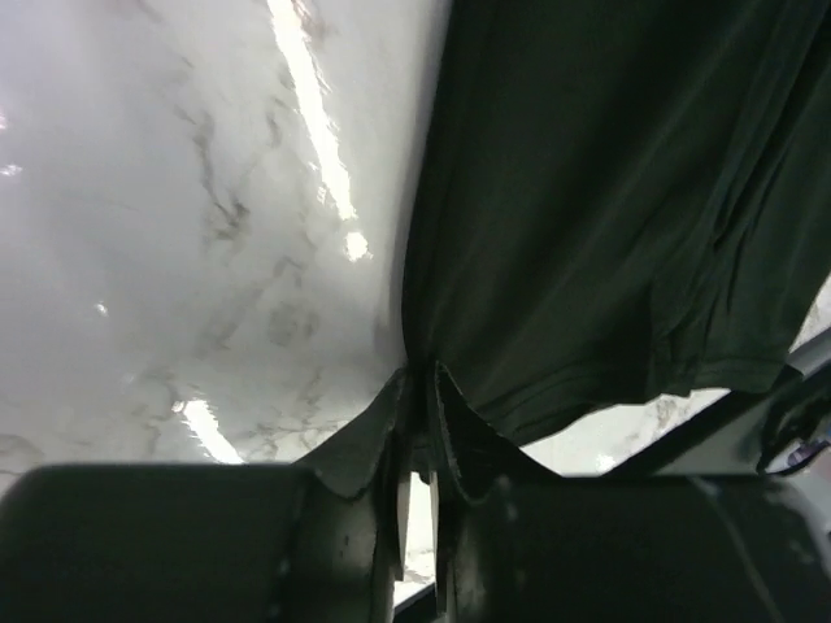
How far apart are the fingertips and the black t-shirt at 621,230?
about 8.1 cm
